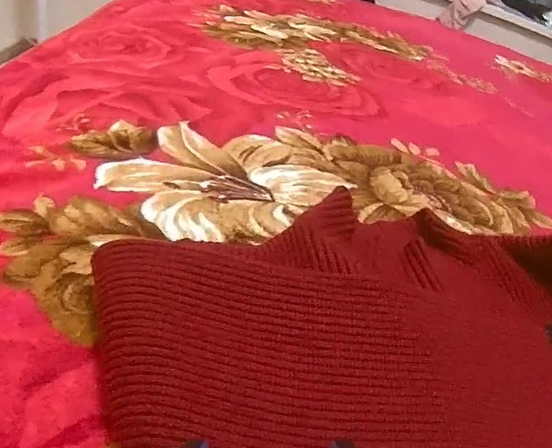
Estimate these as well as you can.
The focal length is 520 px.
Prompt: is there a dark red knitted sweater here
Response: yes

